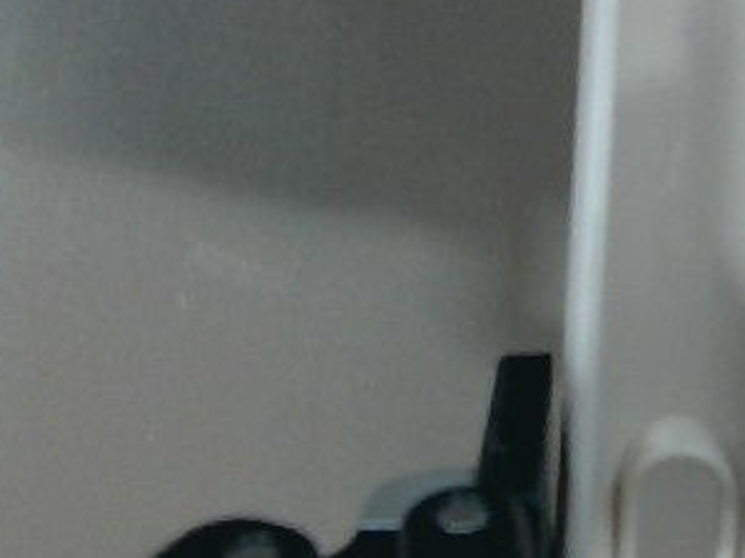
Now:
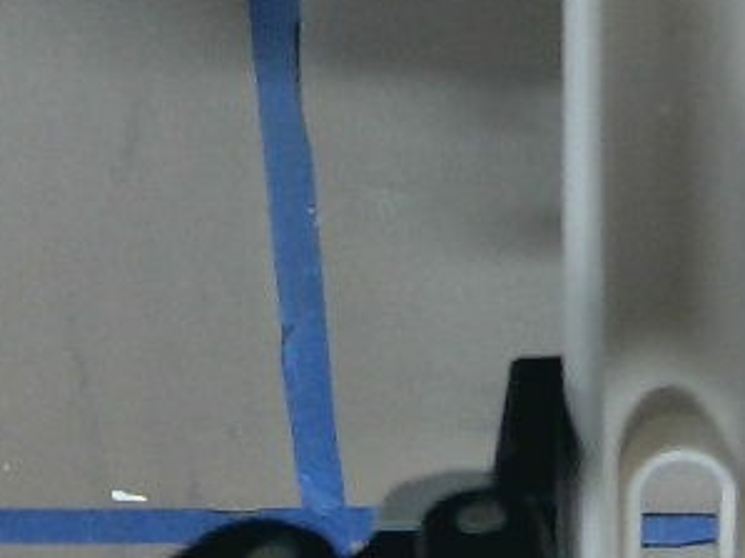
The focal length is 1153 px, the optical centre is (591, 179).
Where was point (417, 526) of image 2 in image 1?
on the gripper
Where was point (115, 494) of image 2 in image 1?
out of view
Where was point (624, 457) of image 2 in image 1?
moved
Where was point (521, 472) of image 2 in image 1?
on the gripper
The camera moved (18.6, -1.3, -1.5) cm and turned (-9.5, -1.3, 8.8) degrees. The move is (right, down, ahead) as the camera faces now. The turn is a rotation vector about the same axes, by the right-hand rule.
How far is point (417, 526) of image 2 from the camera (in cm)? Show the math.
In image 1: it moves with the camera, so can't triangulate
Depth ≈ 10.9 cm
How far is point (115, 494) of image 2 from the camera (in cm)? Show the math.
In image 1: out of view, so can't triangulate
Depth ≈ 25.5 cm
